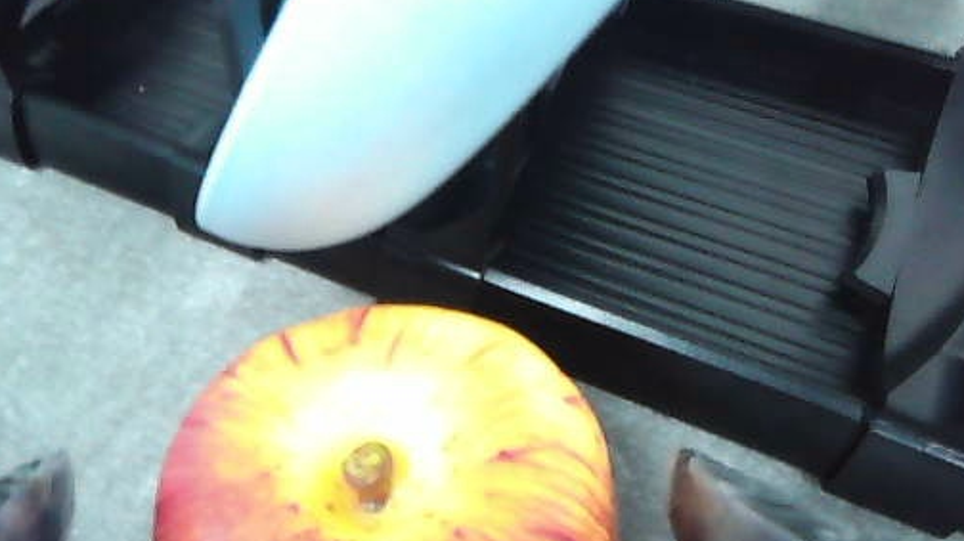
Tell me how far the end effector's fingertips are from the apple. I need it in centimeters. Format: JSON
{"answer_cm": 2.8}

